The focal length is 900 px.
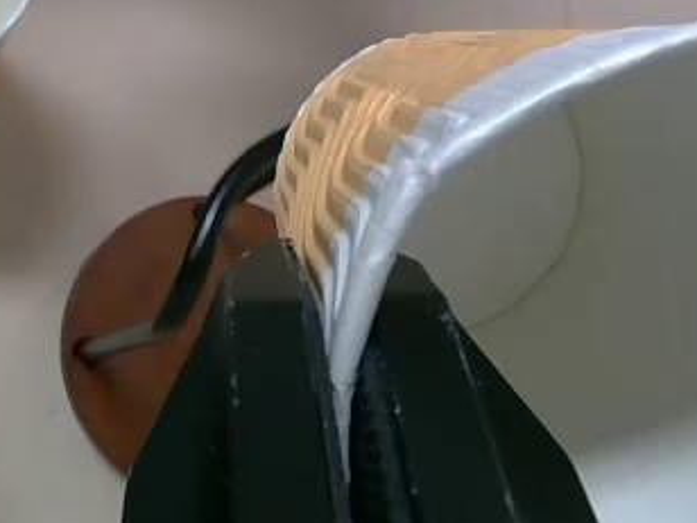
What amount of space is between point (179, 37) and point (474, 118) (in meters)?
0.283

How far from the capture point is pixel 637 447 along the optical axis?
131 mm

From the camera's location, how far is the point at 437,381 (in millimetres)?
69

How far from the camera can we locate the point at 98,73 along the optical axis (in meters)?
0.315

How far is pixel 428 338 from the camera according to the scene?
7.2cm

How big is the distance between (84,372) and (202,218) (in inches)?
4.61

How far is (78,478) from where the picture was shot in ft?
0.963

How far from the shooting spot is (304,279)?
7.7 centimetres

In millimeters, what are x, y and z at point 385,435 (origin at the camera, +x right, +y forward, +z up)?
(2, 67, -12)

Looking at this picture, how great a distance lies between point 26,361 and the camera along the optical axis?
0.951 ft

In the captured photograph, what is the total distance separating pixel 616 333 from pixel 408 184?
0.082 m

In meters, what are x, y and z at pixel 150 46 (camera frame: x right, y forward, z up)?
(-0.074, 0.326, 0.081)

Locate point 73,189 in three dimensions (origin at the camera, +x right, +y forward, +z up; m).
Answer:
(-0.097, 0.305, 0.025)

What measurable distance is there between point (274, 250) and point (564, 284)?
0.082 m

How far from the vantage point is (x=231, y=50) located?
1.120 feet

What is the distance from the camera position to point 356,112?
0.090m
